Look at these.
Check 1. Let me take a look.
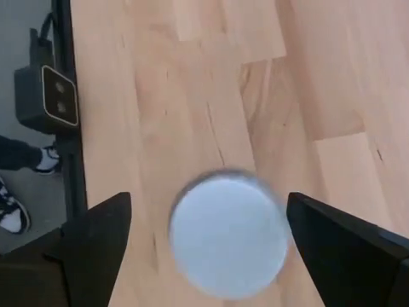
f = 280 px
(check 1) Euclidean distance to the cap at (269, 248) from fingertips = 3 centimeters
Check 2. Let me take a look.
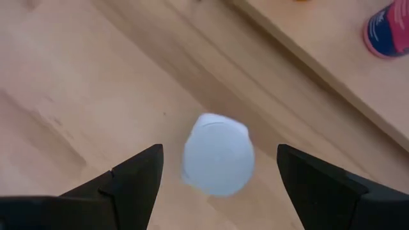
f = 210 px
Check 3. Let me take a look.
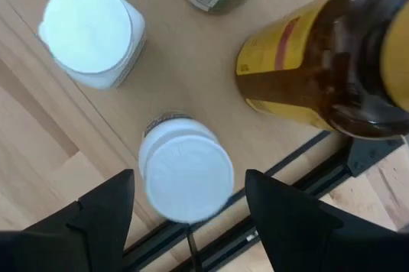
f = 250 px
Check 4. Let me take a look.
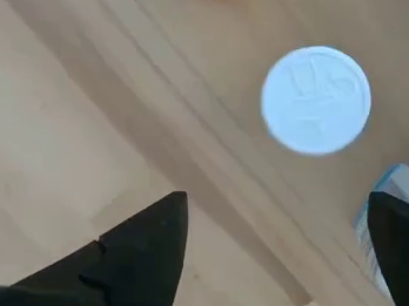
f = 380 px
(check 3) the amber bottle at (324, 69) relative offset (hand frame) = 5 centimeters right; 5 centimeters up; 1 centimeter forward
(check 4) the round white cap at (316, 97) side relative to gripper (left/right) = Right
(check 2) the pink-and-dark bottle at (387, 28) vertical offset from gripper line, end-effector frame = 6 centimeters up
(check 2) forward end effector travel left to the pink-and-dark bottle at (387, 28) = 5 centimeters
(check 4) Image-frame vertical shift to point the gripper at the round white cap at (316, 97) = Up
